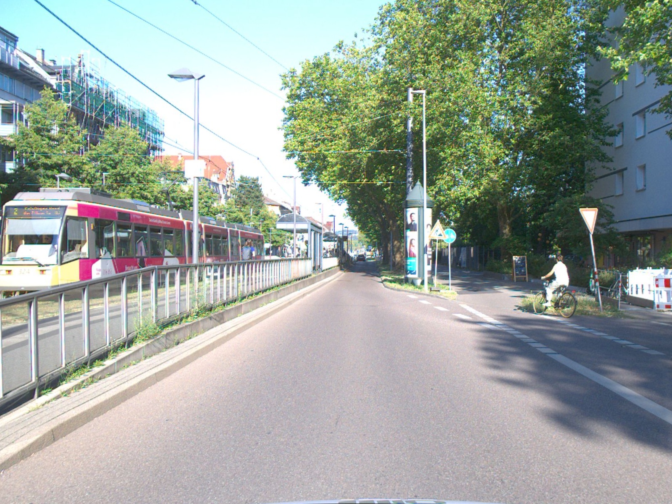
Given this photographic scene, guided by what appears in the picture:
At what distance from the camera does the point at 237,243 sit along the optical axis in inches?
1783

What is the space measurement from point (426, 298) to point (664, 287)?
396 inches

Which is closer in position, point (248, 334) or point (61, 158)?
point (248, 334)

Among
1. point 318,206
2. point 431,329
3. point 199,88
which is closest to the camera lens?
point 199,88

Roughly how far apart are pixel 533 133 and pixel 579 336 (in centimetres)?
2846

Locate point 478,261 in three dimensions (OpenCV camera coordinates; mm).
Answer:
(11807, 772, 56030)

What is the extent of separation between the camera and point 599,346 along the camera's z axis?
41.6ft

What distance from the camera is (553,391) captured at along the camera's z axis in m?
8.26

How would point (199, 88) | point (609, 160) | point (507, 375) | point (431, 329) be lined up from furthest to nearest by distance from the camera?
point (609, 160)
point (431, 329)
point (199, 88)
point (507, 375)

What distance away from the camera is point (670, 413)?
7003mm

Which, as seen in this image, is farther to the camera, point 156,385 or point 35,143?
point 35,143

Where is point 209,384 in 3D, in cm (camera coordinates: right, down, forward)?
(-160, 161, 869)

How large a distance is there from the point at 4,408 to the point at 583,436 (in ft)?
16.9

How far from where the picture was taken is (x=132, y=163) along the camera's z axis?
216 ft

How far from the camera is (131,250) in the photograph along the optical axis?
25794mm

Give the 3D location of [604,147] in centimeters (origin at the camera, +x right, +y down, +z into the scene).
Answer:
(1514, -565, 3783)

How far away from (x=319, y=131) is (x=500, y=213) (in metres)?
18.3

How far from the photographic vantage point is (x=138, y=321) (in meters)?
9.15

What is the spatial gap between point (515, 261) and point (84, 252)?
23508 millimetres

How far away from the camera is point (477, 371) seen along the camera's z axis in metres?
9.82

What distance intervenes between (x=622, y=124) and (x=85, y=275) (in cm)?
3163

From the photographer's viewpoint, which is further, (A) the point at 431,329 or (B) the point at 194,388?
(A) the point at 431,329

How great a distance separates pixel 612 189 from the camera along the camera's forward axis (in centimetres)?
4102
